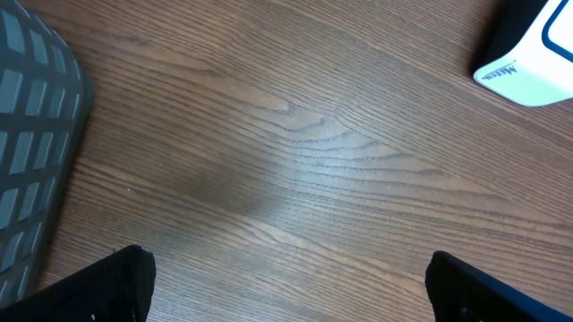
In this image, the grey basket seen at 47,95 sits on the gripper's left.
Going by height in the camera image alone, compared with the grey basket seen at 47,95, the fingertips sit lower.
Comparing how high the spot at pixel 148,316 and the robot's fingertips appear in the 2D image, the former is lower.
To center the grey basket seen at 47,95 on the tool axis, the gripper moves 0.154 meters to the left and 0.030 meters up.
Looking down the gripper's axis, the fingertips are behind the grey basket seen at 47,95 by 0.113 meters.
